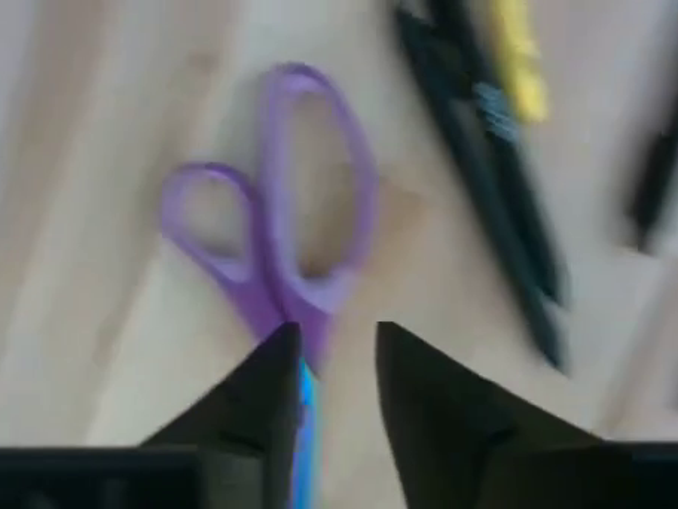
is the purple-handled scissors on the gripper's right side
Return a boolean.
false
depth of the yellow pen
Round it.
6 inches
can u tell if the yellow pen is left or right of gripper
right
How much higher or lower than the tool line is the yellow pen, as seen by the wrist camera? Round it.
3 inches up
Range to the purple-handled scissors? Round it.
7 inches
